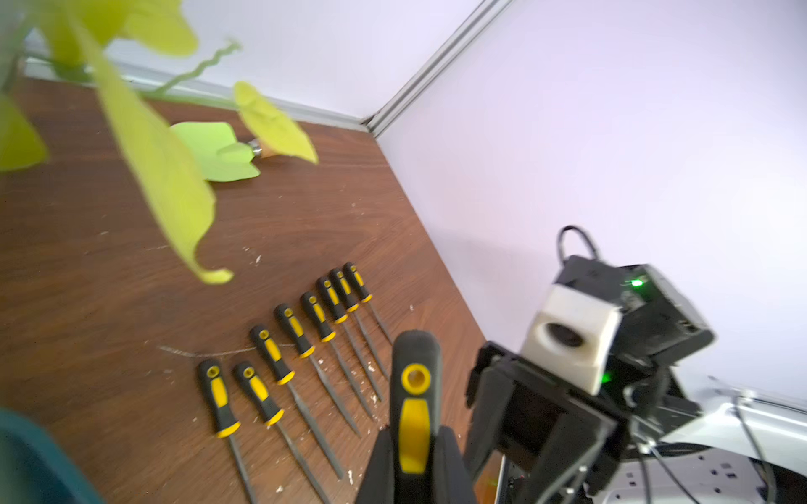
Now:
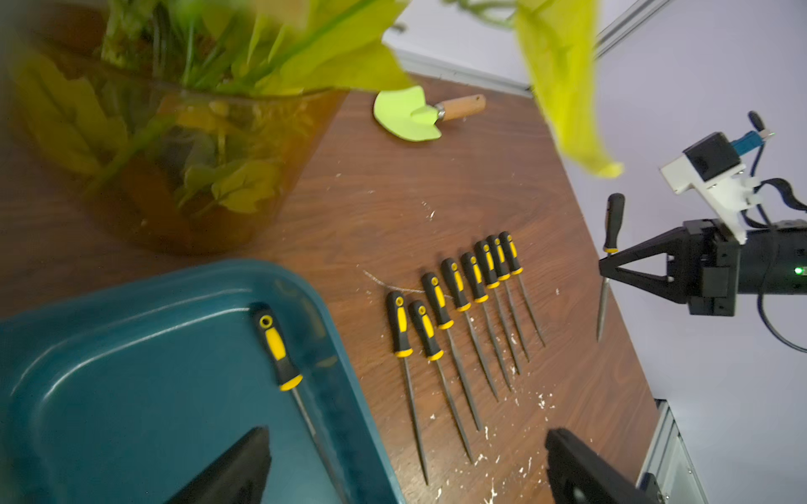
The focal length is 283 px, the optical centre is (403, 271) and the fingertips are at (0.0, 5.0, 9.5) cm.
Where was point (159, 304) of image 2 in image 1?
out of view
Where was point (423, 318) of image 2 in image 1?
[252, 381]
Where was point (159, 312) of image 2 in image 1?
out of view
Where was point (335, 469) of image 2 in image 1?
out of view
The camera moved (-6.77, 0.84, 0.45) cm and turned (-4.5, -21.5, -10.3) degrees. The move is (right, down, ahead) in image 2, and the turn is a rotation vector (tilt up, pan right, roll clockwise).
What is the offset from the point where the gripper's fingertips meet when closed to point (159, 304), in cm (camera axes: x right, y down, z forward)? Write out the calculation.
In image 1: out of view, so can't triangulate
Depth ≈ 16.3 cm
Right of the camera ≈ -14.1 cm
Down from the camera ≈ 1.7 cm
From the fingertips = (right, down, depth) − fingertips = (-14.1, 1.7, 16.3) − (0.0, 5.0, 9.5) = (-14.1, -3.3, 6.8) cm
Between the fingers? no
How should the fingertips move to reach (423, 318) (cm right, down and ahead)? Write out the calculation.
In image 1: (252, 381)
Lens distortion: small
With the camera's turn undone = (252, 381) rotated by (4.5, 21.5, 10.3) degrees = (359, 329)
Parallax in x = 359 − 423 = -64 px
Pixels from centre = 359 − 403 = -44 px
Depth = (focal length × move right − pixels from centre × move ahead) / parallax = (283 × (-6.77) − (-44) × 0.45) / (-64) = (-1915.91 − (-19.8)) / (-64) = -1896.11 / (-64) = 29.6 cm
Right of the camera ≈ 2.1 cm
Down from the camera ≈ 4.6 cm
From the fingertips = (right, down, depth) − fingertips = (2.1, 4.6, 29.6) − (0.0, 5.0, 9.5) = (2.1, -0.4, 20.1) cm
Between the fingers? no
